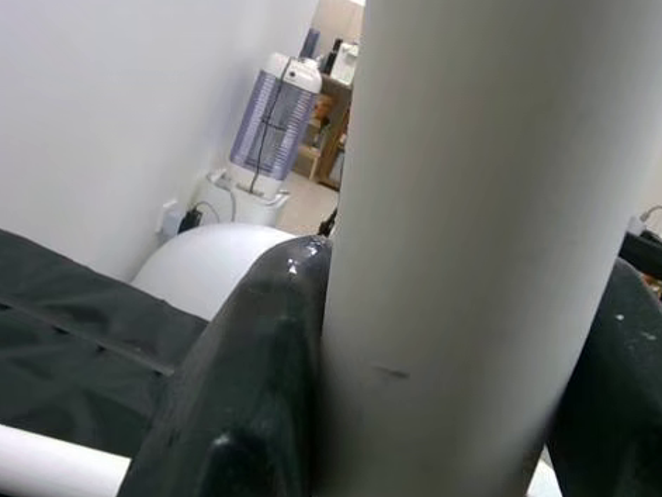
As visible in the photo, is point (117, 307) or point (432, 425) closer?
point (432, 425)

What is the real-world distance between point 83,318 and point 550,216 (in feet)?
1.75

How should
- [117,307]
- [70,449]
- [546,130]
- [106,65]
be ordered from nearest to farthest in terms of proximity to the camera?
[546,130] → [70,449] → [117,307] → [106,65]

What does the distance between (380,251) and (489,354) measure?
0.052 feet

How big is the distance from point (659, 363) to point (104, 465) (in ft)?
1.18

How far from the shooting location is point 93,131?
2.878 ft

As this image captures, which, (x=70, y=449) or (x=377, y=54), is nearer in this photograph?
(x=377, y=54)

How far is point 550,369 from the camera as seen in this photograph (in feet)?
0.20

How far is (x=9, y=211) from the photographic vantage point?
77.3 cm

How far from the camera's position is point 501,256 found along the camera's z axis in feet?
0.18

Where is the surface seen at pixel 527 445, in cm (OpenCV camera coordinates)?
(2.4, 2.4, 6.8)

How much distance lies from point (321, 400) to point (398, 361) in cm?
1.4

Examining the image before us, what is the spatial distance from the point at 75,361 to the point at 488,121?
0.48 meters

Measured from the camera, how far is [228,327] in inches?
2.61

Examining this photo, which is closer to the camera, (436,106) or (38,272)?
(436,106)

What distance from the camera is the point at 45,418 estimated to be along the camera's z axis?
0.40 m

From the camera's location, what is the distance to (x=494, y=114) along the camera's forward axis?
0.05m

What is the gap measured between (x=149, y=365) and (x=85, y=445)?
12.0 cm

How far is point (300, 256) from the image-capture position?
7.7 centimetres

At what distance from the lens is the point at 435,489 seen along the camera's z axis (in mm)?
69

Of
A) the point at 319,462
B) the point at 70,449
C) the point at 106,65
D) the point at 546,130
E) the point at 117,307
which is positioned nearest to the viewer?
the point at 546,130

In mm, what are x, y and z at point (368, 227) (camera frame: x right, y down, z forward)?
(4, -2, 60)

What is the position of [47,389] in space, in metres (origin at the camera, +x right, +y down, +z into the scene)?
(-0.204, 0.101, 0.428)
